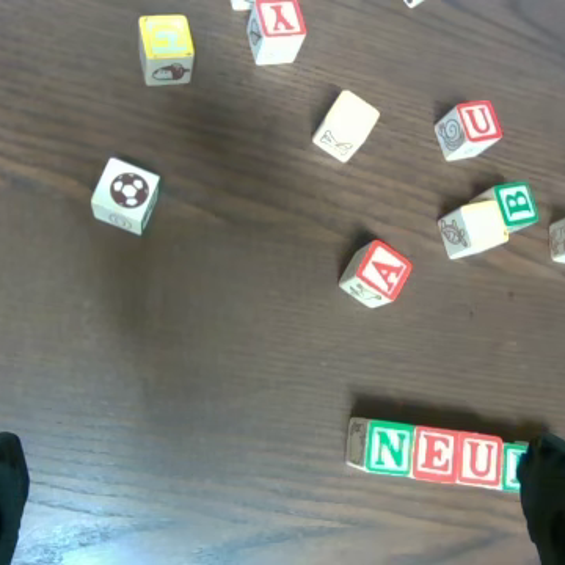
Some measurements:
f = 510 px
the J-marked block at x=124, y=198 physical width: 3.3 cm
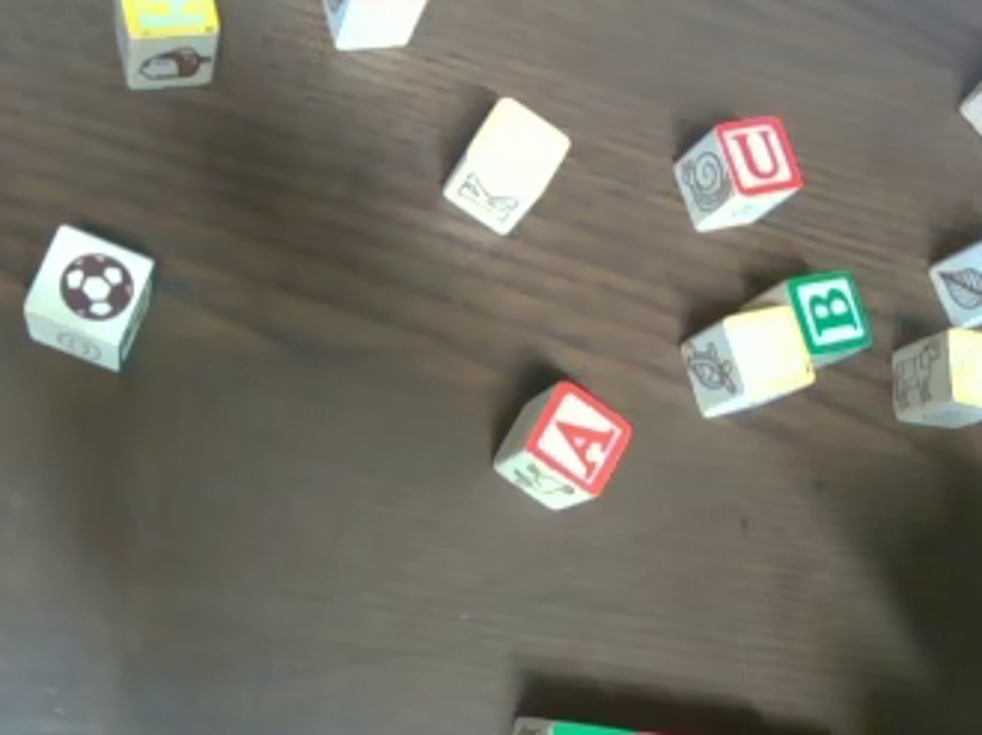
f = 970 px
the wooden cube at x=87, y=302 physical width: 3.2 cm
